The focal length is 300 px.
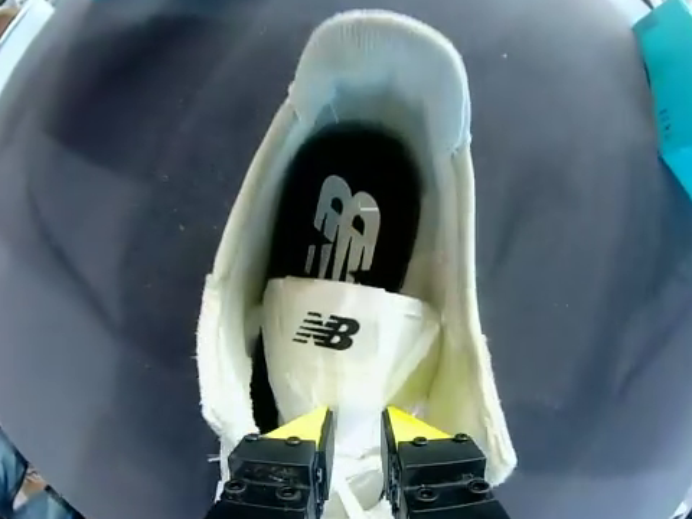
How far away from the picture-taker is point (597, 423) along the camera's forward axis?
0.556ft

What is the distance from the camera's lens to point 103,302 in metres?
0.172

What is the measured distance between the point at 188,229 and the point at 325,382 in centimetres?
13.5

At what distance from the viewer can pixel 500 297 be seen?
17.4cm

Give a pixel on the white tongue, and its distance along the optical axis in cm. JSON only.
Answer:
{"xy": [340, 351], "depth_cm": 9.9}

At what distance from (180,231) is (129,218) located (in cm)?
5.0

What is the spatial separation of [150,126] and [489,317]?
27.4cm

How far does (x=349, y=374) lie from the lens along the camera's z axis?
98 mm

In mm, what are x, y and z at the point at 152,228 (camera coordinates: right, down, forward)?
(-130, -25, 174)

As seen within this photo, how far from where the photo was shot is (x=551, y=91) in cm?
18.1

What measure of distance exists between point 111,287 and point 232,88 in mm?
164

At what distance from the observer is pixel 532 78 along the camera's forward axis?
0.181 meters

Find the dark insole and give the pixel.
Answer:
(348, 224)

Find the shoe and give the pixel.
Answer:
[384,72]

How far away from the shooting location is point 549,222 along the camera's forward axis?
17.6 centimetres

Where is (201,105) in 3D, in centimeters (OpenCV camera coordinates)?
(-10.2, -11.1, 17.8)

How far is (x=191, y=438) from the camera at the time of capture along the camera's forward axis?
16.7 centimetres
